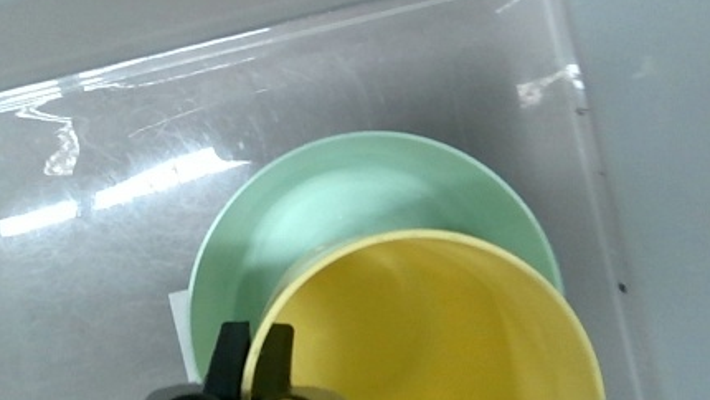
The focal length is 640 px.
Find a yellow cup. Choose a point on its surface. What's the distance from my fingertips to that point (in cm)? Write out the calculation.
Where the fingertips would meet: at (254, 386), depth ≈ 16.4 cm
Yellow cup: at (430, 323), depth ≈ 20.8 cm
Ahead = object depth - fingertip depth = 20.8 - 16.4 = 4.4 cm
Right of the fingertips ≈ 5.5 cm
Down from the fingertips ≈ -0.4 cm
Straight-line distance = √(ahead² + right² + down²) = √(4.4² + 5.5² + (-0.4)²) = 7.1 cm
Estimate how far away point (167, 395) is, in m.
0.126
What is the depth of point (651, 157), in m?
0.218
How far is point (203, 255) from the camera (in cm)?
20.4
